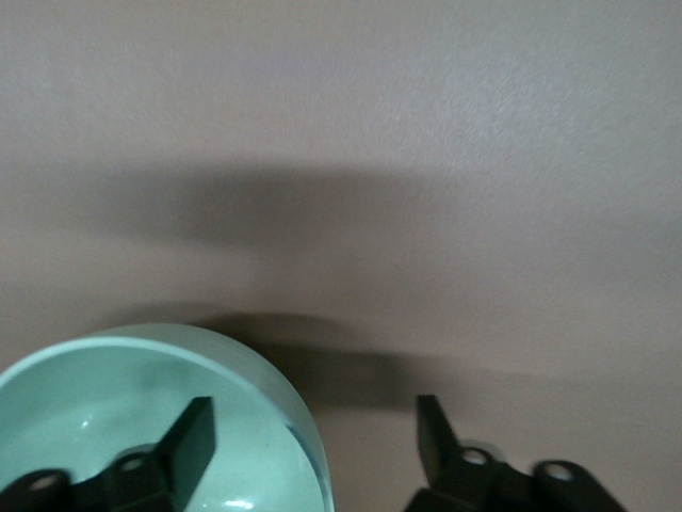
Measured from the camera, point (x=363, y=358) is 7 inches away.
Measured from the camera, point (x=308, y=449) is 5 inches away.
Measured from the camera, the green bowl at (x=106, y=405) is 7 inches away.
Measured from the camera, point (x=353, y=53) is 6 inches away.
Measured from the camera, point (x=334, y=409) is 8 inches away.
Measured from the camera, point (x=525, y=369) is 7 inches away.
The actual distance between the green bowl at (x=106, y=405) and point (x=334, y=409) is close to 4 inches.
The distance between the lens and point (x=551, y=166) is 6 inches.
